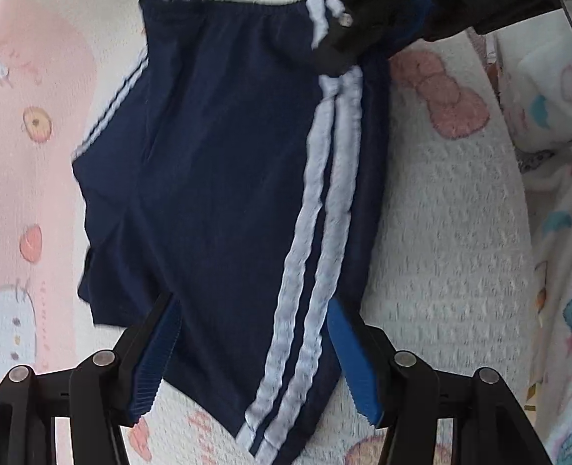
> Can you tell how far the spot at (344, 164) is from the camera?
13.9 cm.
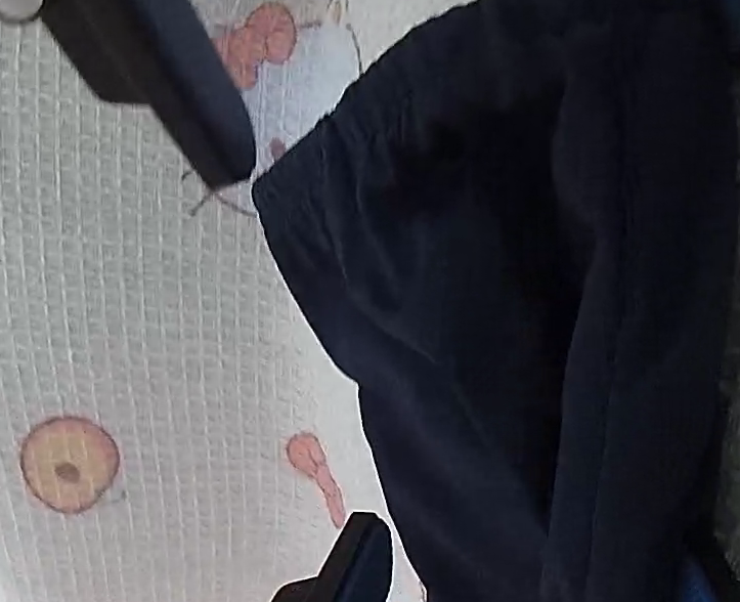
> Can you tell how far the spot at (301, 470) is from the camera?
36.2 cm.
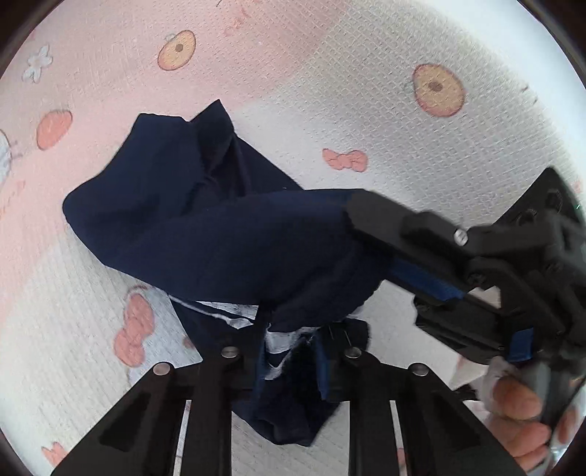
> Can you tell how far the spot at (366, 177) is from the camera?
24.5 cm.
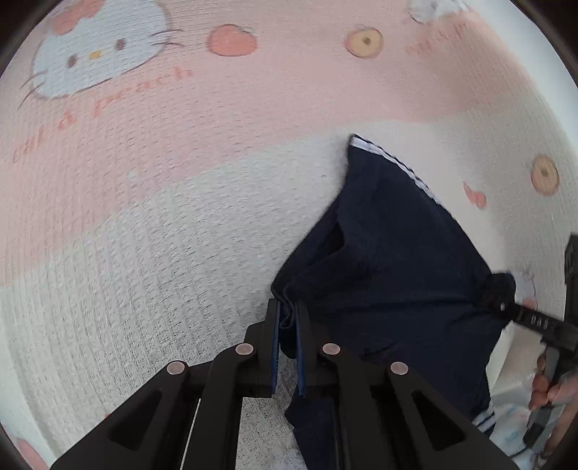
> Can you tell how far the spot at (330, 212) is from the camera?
14.5 cm.
